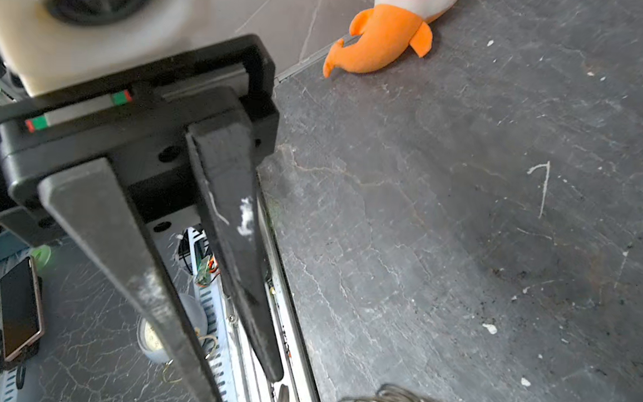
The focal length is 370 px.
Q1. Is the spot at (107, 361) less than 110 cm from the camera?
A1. yes

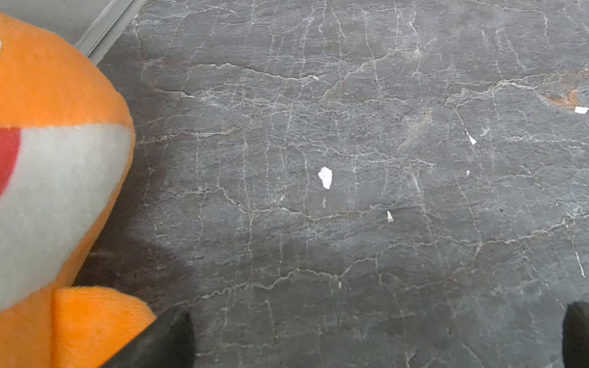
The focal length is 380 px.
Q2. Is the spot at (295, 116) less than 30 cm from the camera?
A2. yes

